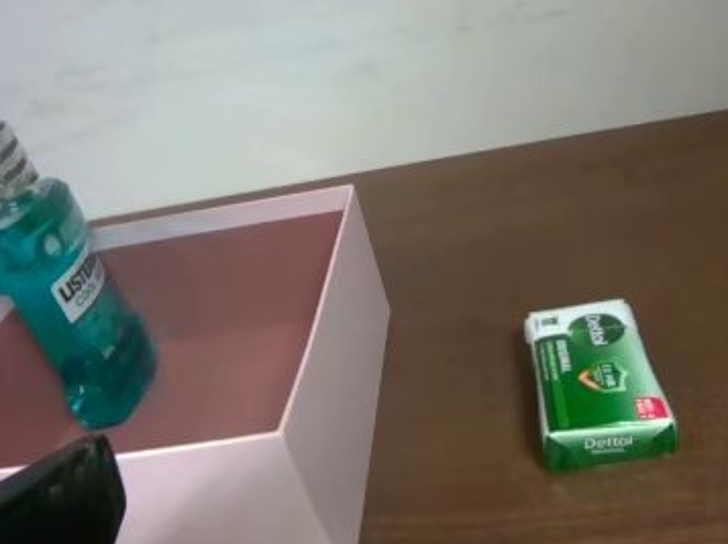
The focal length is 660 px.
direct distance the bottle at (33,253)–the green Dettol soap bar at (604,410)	28.5 centimetres
